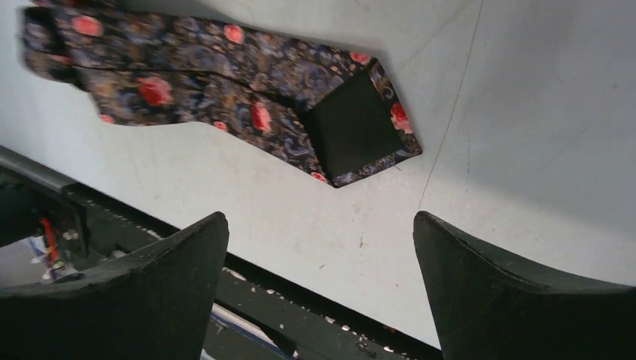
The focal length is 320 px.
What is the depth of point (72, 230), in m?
0.37
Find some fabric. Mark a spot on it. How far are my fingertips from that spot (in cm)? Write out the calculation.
Where the fingertips would meet: pixel (319, 219), depth ≈ 14.9 cm
Fabric: pixel (295, 94), depth ≈ 19.3 cm
Forward = object depth - fingertip depth = 19.3 - 14.9 = 4.4 cm
Right of the fingertips ≈ -1.5 cm
Down from the fingertips ≈ -7.0 cm
Total distance = √(forward² + right² + down²) = √(4.4² + (-1.5)² + (-7.0)²) = 8.4 cm
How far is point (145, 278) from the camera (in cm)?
8.0
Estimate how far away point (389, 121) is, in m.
0.17
